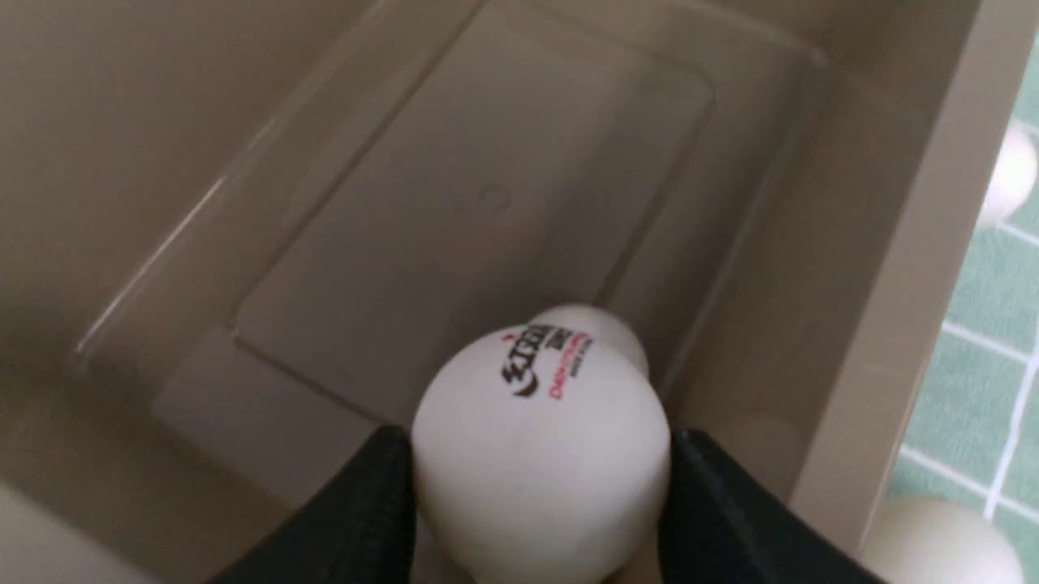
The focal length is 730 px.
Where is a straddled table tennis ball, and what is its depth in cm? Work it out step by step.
Location: (539, 431)
Endpoints: (414, 453), (668, 453)
Size in the image = 668 - 414 = 254 px
Physical size ≈ 3.7 cm
Depth = focal length × physical size / size in the image = 730 × 3.7 / 254 = 10.6 cm
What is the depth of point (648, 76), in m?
0.302
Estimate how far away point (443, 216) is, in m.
0.266
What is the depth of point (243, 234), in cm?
25.9
